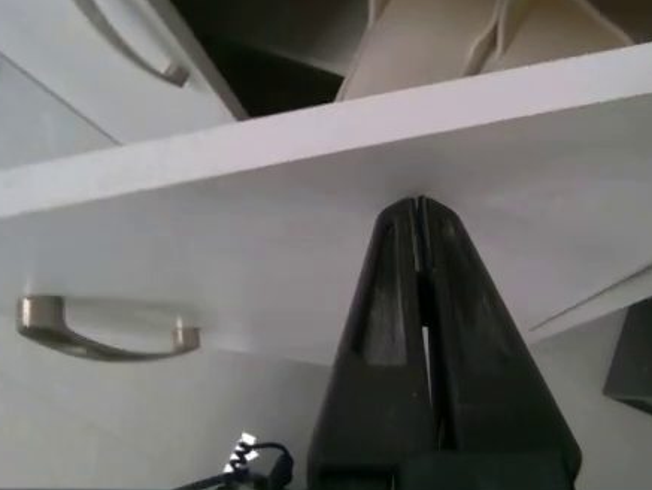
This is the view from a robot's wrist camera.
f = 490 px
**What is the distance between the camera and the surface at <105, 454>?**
Looks like 1050 mm.

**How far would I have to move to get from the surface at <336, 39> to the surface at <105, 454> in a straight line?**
That's roughly 1003 mm.

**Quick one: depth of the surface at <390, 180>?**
It's about 125 mm away.

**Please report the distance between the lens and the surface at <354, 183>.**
It's roughly 127 mm from the lens.

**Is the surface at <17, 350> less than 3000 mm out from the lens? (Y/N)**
Y

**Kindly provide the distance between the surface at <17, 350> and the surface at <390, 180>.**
Around 1267 mm, point to point.

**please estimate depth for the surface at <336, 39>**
Depth: 372 mm.

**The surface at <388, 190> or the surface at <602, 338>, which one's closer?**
The surface at <388, 190> is in front.

